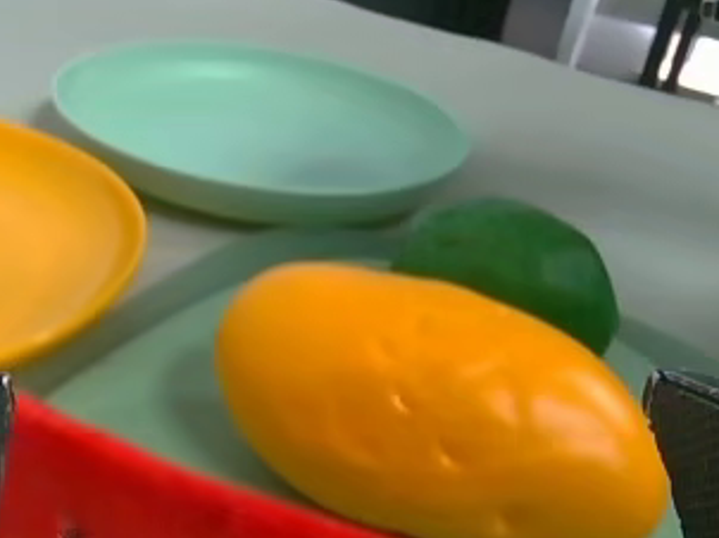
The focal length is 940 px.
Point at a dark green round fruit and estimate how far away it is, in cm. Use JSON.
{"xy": [503, 248], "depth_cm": 27.9}
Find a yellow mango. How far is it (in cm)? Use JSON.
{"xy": [429, 413], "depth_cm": 21.1}
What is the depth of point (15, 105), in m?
0.46
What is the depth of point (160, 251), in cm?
34.6
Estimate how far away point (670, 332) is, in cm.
34.3
